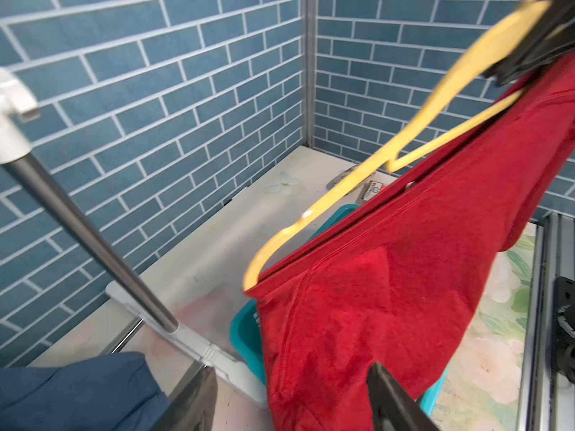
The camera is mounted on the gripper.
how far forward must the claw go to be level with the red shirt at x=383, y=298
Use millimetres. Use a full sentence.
The along-axis distance from the fingertips to the red shirt at x=383, y=298 works out to 162 millimetres.

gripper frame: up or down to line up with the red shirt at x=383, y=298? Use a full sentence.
In the end effector's frame, the vertical direction toward the red shirt at x=383, y=298 is down.

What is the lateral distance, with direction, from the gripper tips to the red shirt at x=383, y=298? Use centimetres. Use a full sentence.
Relative to the jaws, the side-to-side position of the red shirt at x=383, y=298 is 11.1 centimetres to the right.

